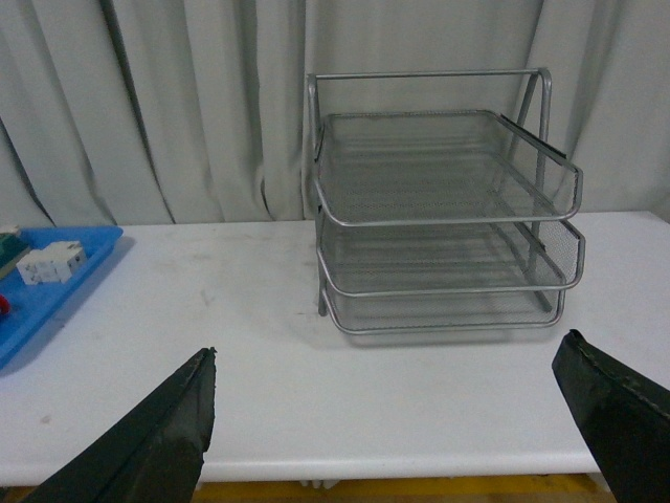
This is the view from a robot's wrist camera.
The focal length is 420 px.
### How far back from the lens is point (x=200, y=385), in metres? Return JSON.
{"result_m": 0.089}

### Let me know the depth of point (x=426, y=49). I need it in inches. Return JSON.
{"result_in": 24.1}

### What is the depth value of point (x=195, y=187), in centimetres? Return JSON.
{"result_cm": 69.5}

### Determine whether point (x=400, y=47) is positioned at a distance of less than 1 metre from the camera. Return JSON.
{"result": true}

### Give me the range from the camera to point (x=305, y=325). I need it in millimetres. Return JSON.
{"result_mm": 509}

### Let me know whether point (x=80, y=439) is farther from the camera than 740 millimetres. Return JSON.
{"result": false}

